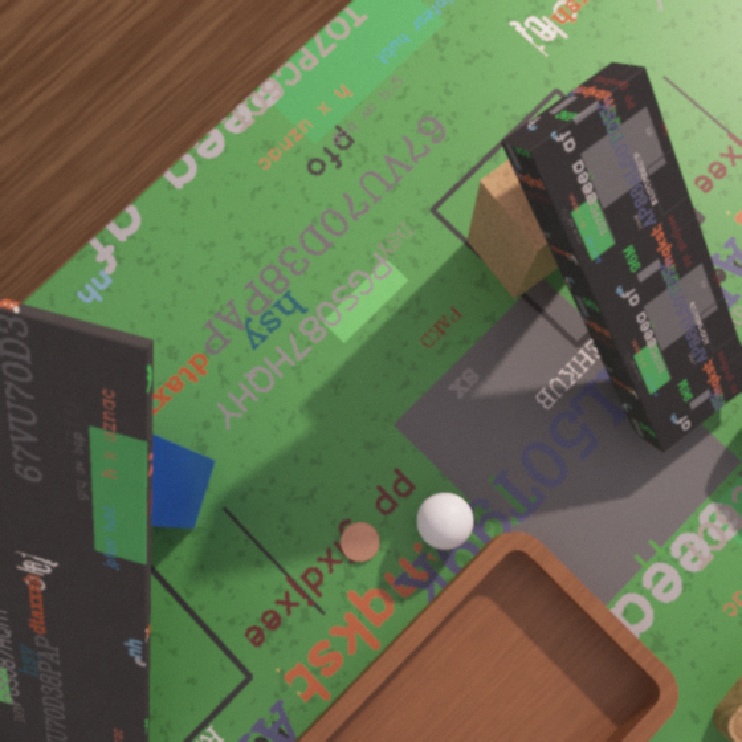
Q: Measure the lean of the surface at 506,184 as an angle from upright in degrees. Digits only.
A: 90
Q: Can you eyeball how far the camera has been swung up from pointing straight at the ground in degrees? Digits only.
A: 11
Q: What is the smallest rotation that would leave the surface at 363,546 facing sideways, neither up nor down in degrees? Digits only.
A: 90
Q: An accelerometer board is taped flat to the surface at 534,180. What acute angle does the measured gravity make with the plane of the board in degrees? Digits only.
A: 1
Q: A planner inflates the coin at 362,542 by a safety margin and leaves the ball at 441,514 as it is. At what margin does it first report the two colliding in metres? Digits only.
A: 0.020
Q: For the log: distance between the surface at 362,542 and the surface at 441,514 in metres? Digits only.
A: 0.045
